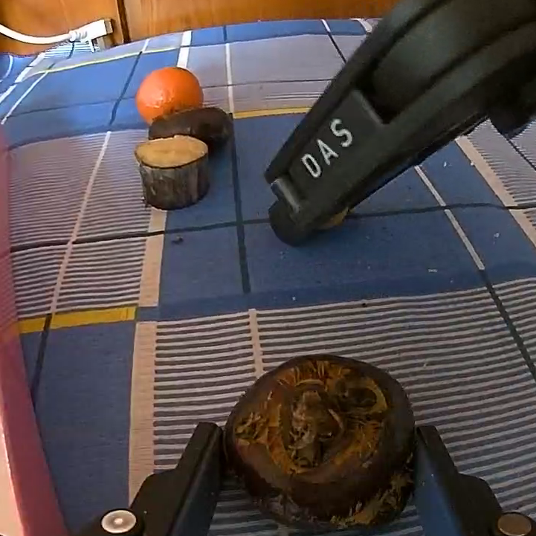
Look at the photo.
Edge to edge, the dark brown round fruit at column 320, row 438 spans 4.6 centimeters.
